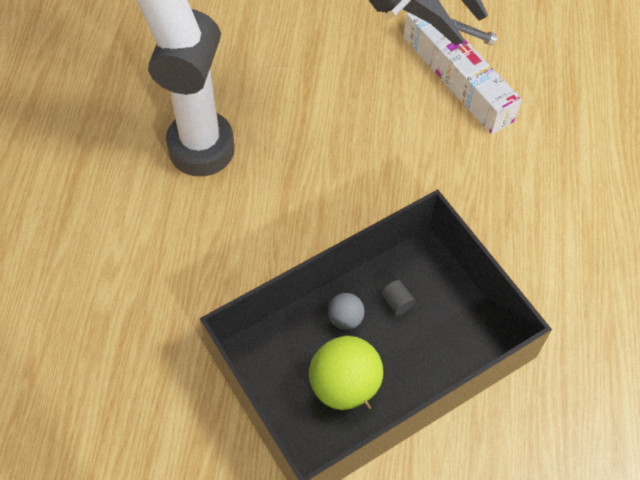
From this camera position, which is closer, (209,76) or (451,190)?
(209,76)

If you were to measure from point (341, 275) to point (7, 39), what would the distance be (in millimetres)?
561

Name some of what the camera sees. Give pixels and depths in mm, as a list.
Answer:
- ball (346,311): 982 mm
- bolt (486,37): 864 mm

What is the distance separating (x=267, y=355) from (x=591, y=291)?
374 mm

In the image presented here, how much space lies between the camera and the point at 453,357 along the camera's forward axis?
99.8 cm

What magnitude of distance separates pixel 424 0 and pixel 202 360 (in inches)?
17.50

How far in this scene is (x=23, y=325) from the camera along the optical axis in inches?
39.92

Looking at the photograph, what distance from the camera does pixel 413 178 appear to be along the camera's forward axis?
43.96 inches

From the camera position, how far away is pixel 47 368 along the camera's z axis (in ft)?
3.246

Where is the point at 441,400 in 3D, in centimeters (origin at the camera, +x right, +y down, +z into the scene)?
(12.0, 15.8, 90.8)

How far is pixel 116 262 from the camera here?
41.51 inches

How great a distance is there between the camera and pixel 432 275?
3.437ft

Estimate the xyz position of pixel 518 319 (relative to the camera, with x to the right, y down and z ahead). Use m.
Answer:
(0.213, 0.085, 0.986)

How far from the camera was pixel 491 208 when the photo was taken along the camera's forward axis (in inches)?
43.18

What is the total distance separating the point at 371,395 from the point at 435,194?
0.236 m

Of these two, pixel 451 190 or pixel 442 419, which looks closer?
pixel 442 419

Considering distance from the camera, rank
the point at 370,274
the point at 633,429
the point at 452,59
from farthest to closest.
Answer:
1. the point at 452,59
2. the point at 370,274
3. the point at 633,429

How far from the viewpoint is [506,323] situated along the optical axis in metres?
1.018
